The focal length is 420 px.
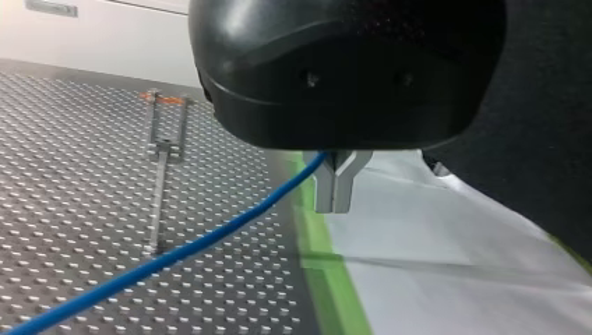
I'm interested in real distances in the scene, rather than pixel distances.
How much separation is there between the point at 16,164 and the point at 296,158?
1.202 feet

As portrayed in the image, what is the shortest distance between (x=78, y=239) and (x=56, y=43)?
0.903m

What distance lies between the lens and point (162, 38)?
1.146m

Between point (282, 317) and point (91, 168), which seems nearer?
point (282, 317)

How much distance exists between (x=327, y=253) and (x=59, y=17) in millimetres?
1007

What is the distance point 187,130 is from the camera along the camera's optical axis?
65.8 centimetres

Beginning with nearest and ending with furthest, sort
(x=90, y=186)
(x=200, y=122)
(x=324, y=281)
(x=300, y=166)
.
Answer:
(x=324, y=281) → (x=90, y=186) → (x=300, y=166) → (x=200, y=122)

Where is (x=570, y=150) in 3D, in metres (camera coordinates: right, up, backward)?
(0.393, 0.045, -0.620)

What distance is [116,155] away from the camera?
1.816ft

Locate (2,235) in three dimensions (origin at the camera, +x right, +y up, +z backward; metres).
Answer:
(-0.278, -0.051, -0.396)

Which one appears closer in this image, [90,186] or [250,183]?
[90,186]

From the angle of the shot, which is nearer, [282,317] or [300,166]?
[282,317]

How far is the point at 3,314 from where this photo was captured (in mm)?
328

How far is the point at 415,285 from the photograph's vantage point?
47.8cm

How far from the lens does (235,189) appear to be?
0.552 metres

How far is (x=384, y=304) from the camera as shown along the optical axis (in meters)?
0.439

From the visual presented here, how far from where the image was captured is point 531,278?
54.3 cm

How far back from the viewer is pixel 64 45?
43.67 inches

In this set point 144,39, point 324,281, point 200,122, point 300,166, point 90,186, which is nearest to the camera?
point 324,281

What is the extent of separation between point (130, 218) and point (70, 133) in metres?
0.202

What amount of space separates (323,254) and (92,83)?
51.3cm

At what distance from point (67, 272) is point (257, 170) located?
28.6 cm

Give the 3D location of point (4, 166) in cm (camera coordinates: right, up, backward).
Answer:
(-33.4, 1.6, -48.0)
